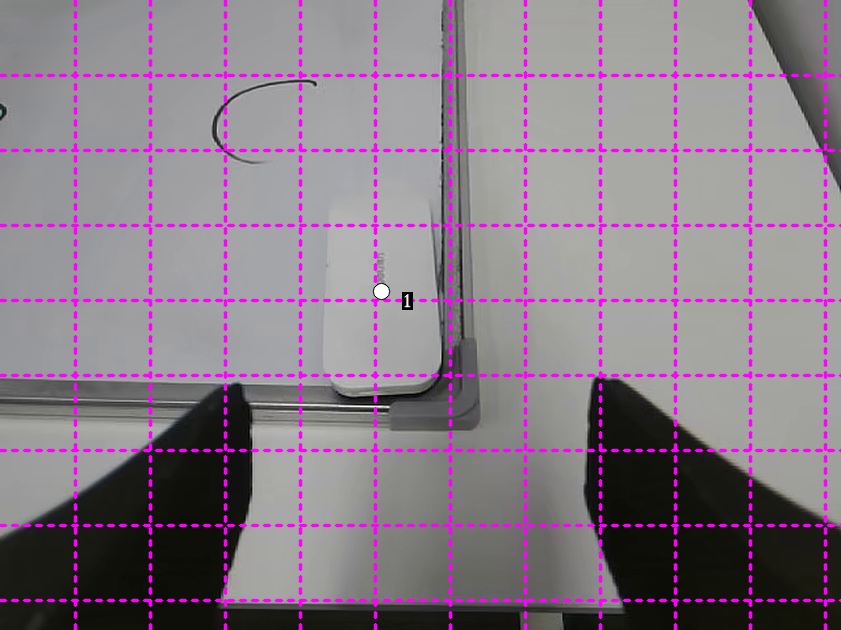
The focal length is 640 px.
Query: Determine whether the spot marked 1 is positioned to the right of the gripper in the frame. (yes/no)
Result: No
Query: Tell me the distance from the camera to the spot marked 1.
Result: 14.3 inches
